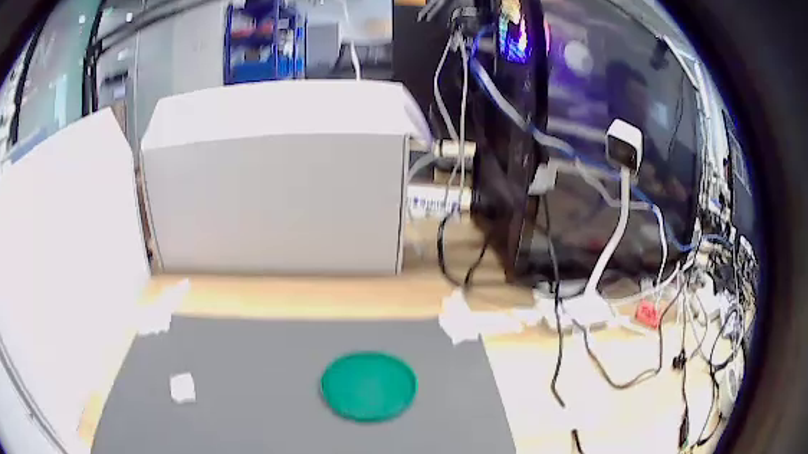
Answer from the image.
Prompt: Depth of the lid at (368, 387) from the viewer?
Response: 35.2 cm

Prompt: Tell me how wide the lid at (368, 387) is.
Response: 8.8 cm

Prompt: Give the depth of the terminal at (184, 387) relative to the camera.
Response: 34.2 cm

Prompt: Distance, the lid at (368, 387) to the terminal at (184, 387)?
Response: 17.8 cm

